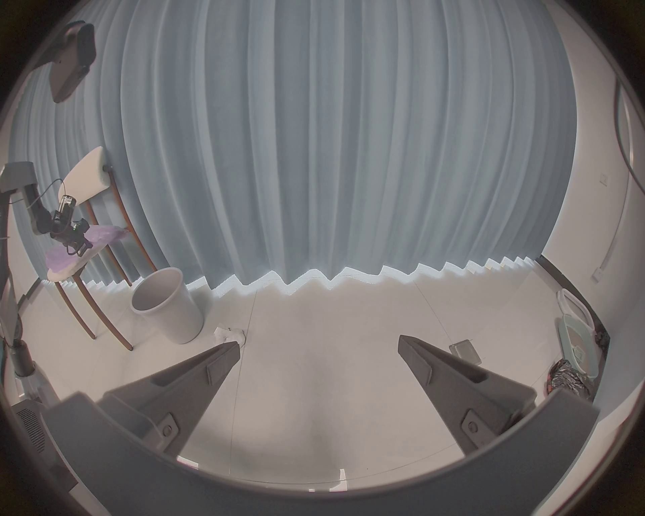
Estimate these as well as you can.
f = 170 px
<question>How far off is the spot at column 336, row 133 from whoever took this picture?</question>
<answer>Maybe 46.1 cm.</answer>
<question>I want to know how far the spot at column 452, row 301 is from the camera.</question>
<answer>I'd estimate 67.5 cm.</answer>
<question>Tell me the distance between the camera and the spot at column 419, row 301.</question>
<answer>Depth: 69.8 cm.</answer>
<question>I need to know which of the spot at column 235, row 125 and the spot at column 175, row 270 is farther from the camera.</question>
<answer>I'd go with the spot at column 175, row 270.</answer>
